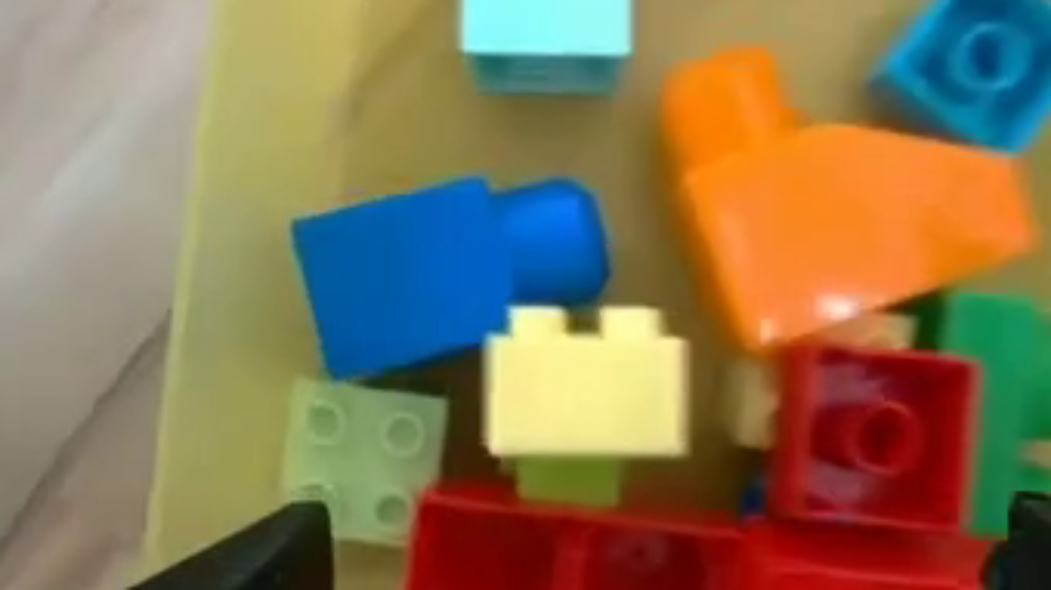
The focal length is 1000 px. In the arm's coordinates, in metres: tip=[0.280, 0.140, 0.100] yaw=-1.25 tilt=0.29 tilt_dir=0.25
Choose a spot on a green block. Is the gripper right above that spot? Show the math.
Green block: pixel (1003, 372)
Where the gripper would land: (626, 460)
Offset right in the image ≈ 0.078 m
Offset up in the image ≈ 0.012 m
Image right, in the arm's axes = (cos(yaw), sin(yaw)) = (cos(-1.25), sin(-1.25)) = (0.315, -0.949)
Image up, in the arm's axes = (-sin(yaw), cos(yaw)) = (0.949, 0.315)
Move = offset right × image right + offset up × image up = 0.078 × (0.315, -0.949) + 0.012 × (0.949, 0.315) = (0.036, -0.070) m
Target = tip + move = (0.280, 0.140) + (0.036, -0.070) = (0.316, 0.070) m
Distance to move = √(0.036² + (-0.070)²) = 0.079 m
Lined up (within 0.02 m)? 0.079 ≥ 0.02, so no
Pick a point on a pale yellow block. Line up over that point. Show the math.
Pale yellow block: pixel (591, 381)
Where the gripper would land: (626, 460)
Offset right in the image ≈ -0.005 m
Offset up in the image ≈ 0.012 m
Image right, in the arm's axes = (cos(yaw), sin(yaw)) = (cos(-1.25), sin(-1.25)) = (0.315, -0.949)
Image up, in the arm's axes = (-sin(yaw), cos(yaw)) = (0.949, 0.315)
Move = offset right × image right + offset up × image up = -0.005 × (0.315, -0.949) + 0.012 × (0.949, 0.315) = (0.010, 0.009) m
Target = tip + move = (0.280, 0.140) + (0.010, 0.009) = (0.290, 0.149) m
Distance to move = √(0.010² + 0.009²) = 0.013 m
Lined up before the move (within 0.02 m)? 0.013 < 0.02, so yes
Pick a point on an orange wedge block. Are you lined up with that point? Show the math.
Orange wedge block: pixel (842, 217)
Where the gripper would land: (626, 460)
Offset right in the image ≈ 0.045 m
Offset up in the image ≈ 0.042 m
Image right, in the arm's axes = (cos(yaw), sin(yaw)) = (cos(-1.25), sin(-1.25)) = (0.315, -0.949)
Image up, in the arm's axes = (-sin(yaw), cos(yaw)) = (0.949, 0.315)
Move = offset right × image right + offset up × image up = 0.045 × (0.315, -0.949) + 0.042 × (0.949, 0.315) = (0.054, -0.029) m
Target = tip + move = (0.280, 0.140) + (0.054, -0.029) = (0.334, 0.111) m
Distance to move = √(0.054² + (-0.029)²) = 0.061 m
Lined up (within 0.02 m)? 0.061 ≥ 0.02, so no
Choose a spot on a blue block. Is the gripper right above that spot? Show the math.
Blue block: pixel (425, 276)
Where the gripper would land: (626, 460)
Offset right in the image ≈ -0.037 m
Offset up in the image ≈ 0.031 m
Image right, in the arm's axes = (cos(yaw), sin(yaw)) = (cos(-1.25), sin(-1.25)) = (0.315, -0.949)
Image up, in the arm's axes = (-sin(yaw), cos(yaw)) = (0.949, 0.315)
Move = offset right × image right + offset up × image up = -0.037 × (0.315, -0.949) + 0.031 × (0.949, 0.315) = (0.018, 0.045) m
Target = tip + move = (0.280, 0.140) + (0.018, 0.045) = (0.298, 0.185) m
Distance to move = √(0.018² + 0.045²) = 0.048 m
Lined up (within 0.02 m)? 0.048 ≥ 0.02, so no
